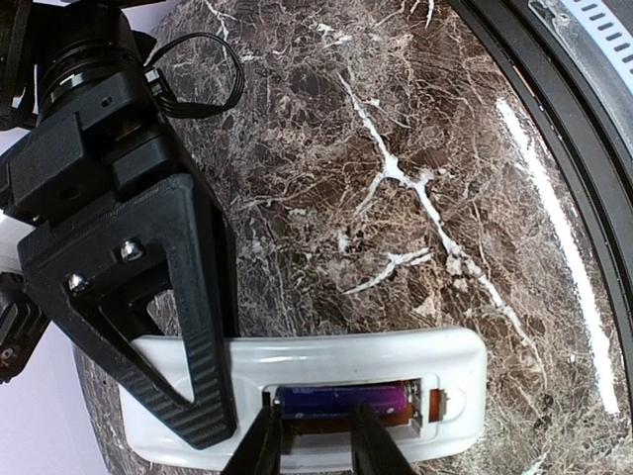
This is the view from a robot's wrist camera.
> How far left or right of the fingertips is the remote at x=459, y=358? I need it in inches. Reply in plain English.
Measured left/right from the fingertips, the remote at x=459, y=358 sits 1.9 inches right.
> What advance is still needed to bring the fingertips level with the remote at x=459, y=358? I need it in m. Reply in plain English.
In the gripper's forward direction, the gap from the tips to the remote at x=459, y=358 measures 0.013 metres.
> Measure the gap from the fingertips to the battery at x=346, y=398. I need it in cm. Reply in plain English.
From the end effector fingertips to the battery at x=346, y=398 it is 1.1 centimetres.
